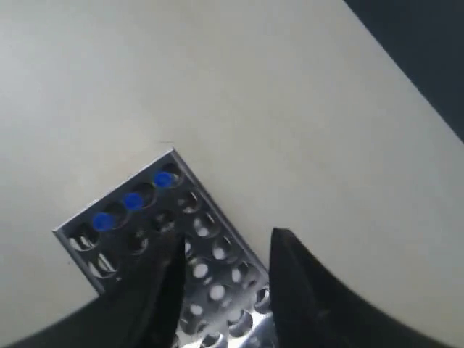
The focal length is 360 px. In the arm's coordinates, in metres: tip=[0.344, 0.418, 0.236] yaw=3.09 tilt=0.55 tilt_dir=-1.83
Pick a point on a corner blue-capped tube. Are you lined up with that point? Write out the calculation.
Corner blue-capped tube: at (163, 180)
Where the gripper would land: (198, 236)
Offset right in the picture ≈ -0.028 m
Offset up in the picture ≈ 0.040 m
Picture right, in the arm's axes = (cos(yaw), sin(yaw)) = (cos(3.09), sin(3.09)) = (-0.999, 0.052)
Picture up, in the arm's axes = (-sin(yaw), cos(yaw)) = (-0.052, -0.999)
Move = offset right · picture right + offset up · picture up = -0.028 · (-0.999, 0.052) + 0.040 · (-0.052, -0.999) = (0.026, -0.041) m
Target = tip + move = (0.344, 0.418) + (0.026, -0.041) = (0.370, 0.377) m
Distance to move = √(0.026² + (-0.041)²) = 0.049 m
Lined up (within 0.02 m)? 0.049 ≥ 0.02, so no
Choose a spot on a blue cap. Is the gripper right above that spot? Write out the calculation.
Blue cap: at (133, 199)
Where the gripper would land: (198, 236)
Offset right in the picture ≈ -0.047 m
Offset up in the picture ≈ 0.026 m
Picture right, in the arm's axes = (cos(yaw), sin(yaw)) = (cos(3.09), sin(3.09)) = (-0.999, 0.052)
Picture up, in the arm's axes = (-sin(yaw), cos(yaw)) = (-0.052, -0.999)
Move = offset right · picture right + offset up · picture up = -0.047 · (-0.999, 0.052) + 0.026 · (-0.052, -0.999) = (0.046, -0.028) m
Target = tip + move = (0.344, 0.418) + (0.046, -0.028) = (0.390, 0.390) m
Distance to move = √(0.046² + (-0.028)²) = 0.054 m
Lined up (within 0.02 m)? 0.054 ≥ 0.02, so no
